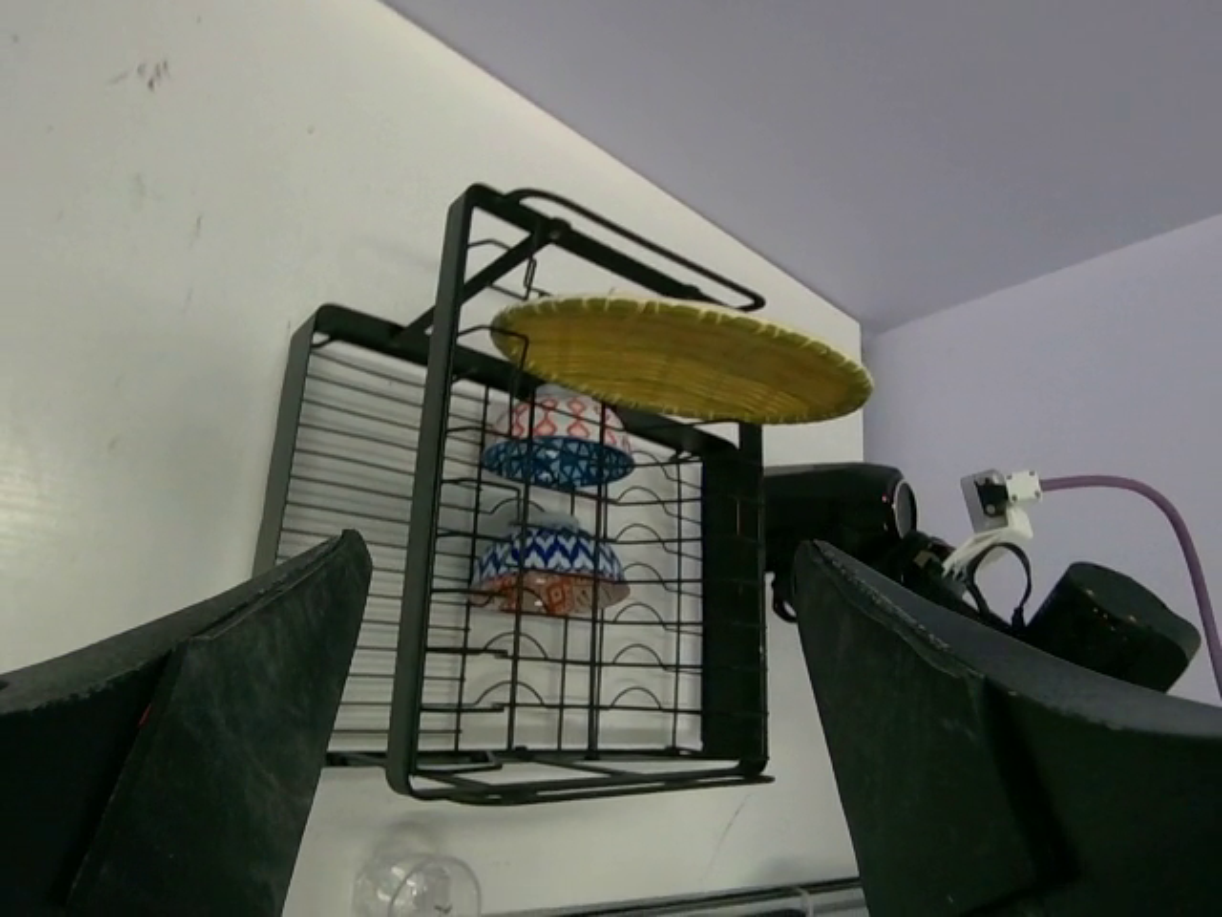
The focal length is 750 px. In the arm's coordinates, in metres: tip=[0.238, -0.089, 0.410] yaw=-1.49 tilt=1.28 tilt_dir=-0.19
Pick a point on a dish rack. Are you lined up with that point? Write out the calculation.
Dish rack: at (482, 705)
Where the gripper would land, going straight down: (150, 635)
Error right in the image ≈ 0.225 m
Error up in the image ≈ -0.038 m
Image right, in the arm's axes = (cos(yaw), sin(yaw)) = (cos(-1.49), sin(-1.49)) = (0.081, -0.997)
Image up, in the arm's axes = (-sin(yaw), cos(yaw)) = (0.997, 0.081)
Move = error right × image right + error up × image up = 0.225 × (0.081, -0.997) + (-0.038) × (0.997, 0.081) = (-0.020, -0.227) m
Goal = tip + move = (0.238, -0.089) + (-0.020, -0.227) = (0.218, -0.316) m
Distance to move = √((-0.020)² + (-0.227)²) = 0.228 m
Lined up (within 0.02 m)? 0.228 ≥ 0.02, so no
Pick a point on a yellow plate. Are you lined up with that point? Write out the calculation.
Yellow plate: at (697, 362)
Where the gripper would land, going straight down: (150, 635)
Error right in the image ≈ 0.171 m
Error up in the image ≈ 0.134 m
Image right, in the arm's axes = (cos(yaw), sin(yaw)) = (cos(-1.49), sin(-1.49)) = (0.081, -0.997)
Image up, in the arm's axes = (-sin(yaw), cos(yaw)) = (0.997, 0.081)
Move = error right × image right + error up × image up = 0.171 × (0.081, -0.997) + 0.134 × (0.997, 0.081) = (0.147, -0.160) m
Goal = tip + move = (0.238, -0.089) + (0.147, -0.160) = (0.385, -0.249) m
Distance to move = √(0.147² + (-0.160)²) = 0.217 m
Lined up (within 0.02 m)? 0.217 ≥ 0.02, so no
